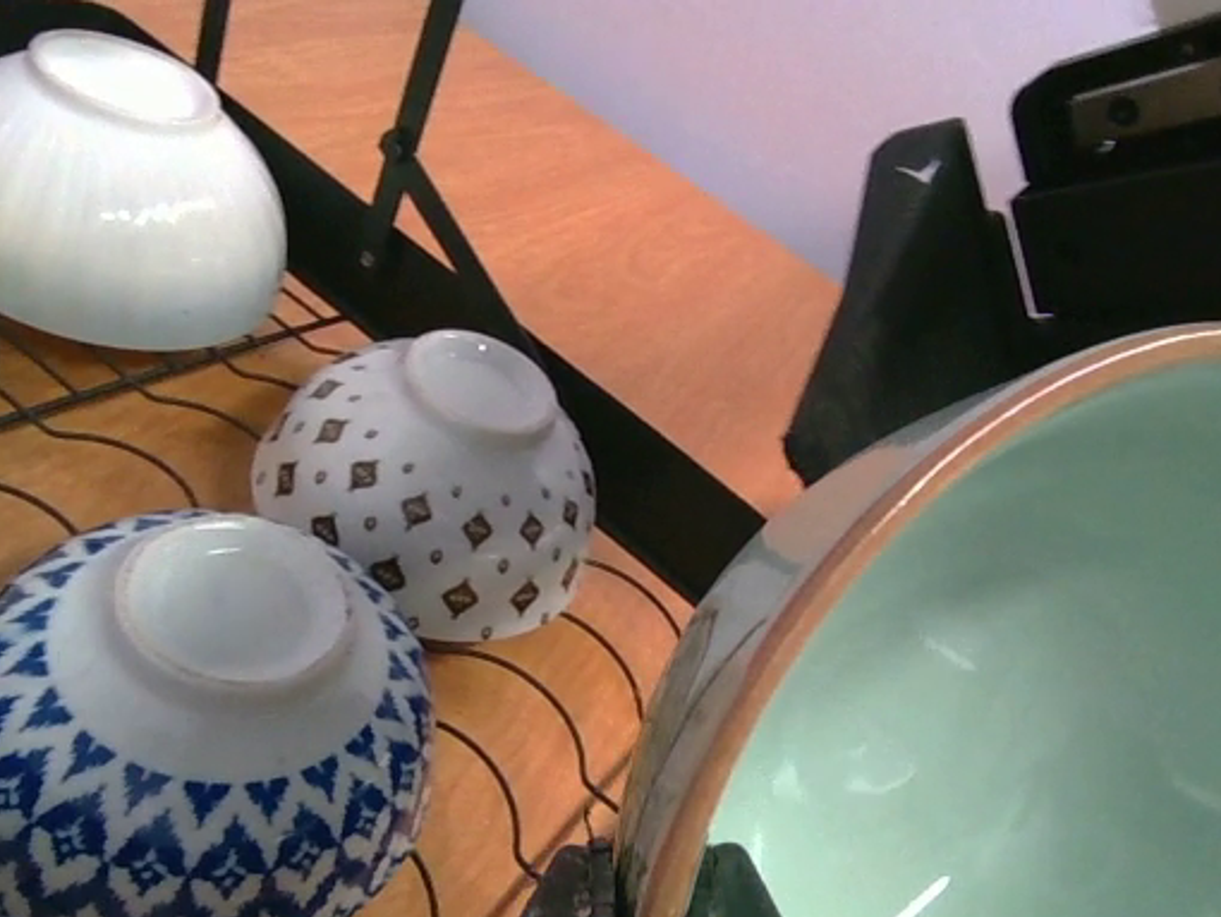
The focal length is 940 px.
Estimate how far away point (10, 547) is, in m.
0.268
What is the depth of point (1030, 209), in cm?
17.7
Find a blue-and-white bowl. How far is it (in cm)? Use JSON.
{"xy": [173, 743], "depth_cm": 18.3}
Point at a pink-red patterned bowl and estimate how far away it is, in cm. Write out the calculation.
Pixel: (432, 480)
Edges: (316, 374), (579, 579)
Apparent span = sqrt((579 - 316)^2 + (579 - 374)^2) = 333 px
Actual span: about 10.5 cm
Depth = focal length * actual span / apparent span = 940 * 10.5 / 333 = 29.6 cm
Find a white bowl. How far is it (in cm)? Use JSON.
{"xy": [96, 187], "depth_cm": 29.0}
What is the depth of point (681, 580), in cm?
36.1
